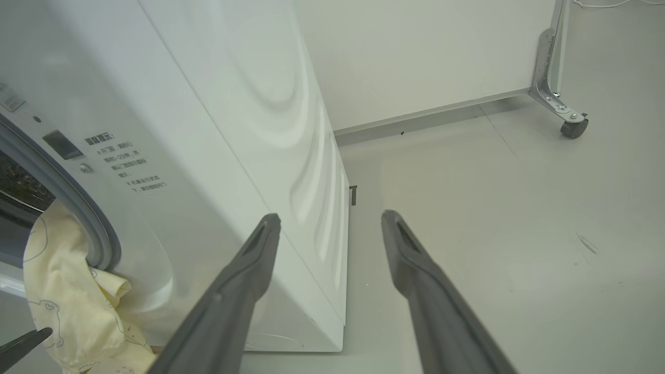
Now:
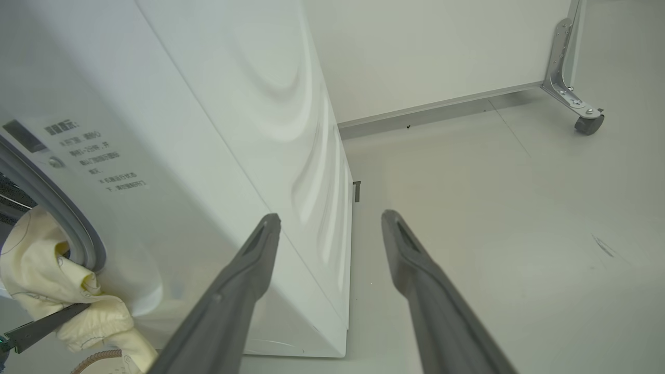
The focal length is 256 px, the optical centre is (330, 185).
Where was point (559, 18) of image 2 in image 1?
[542, 29]
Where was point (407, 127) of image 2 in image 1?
[401, 133]
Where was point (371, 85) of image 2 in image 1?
[366, 94]
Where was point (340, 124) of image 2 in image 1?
[336, 132]
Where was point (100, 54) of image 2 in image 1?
[134, 80]
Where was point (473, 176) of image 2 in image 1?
[464, 179]
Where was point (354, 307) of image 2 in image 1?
[350, 305]
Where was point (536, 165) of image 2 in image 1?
[524, 168]
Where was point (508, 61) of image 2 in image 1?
[496, 69]
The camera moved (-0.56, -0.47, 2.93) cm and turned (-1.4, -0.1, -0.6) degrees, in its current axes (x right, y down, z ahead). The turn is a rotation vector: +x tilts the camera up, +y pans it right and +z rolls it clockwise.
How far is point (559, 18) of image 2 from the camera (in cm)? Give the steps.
Match in image 1: (542, 29)
Lens distortion: too large to triangulate
Estimated depth ≈ 60.0 cm
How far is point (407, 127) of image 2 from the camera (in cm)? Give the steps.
Match in image 1: (401, 133)
Lens distortion: small
With the camera's turn undone = (401, 133) rotated by (1.4, 0.1, 0.6) degrees = (402, 127)
Shift in x = 402 − 407 = -5 px, too small to triangulate
Estimated depth ≈ 87.2 cm
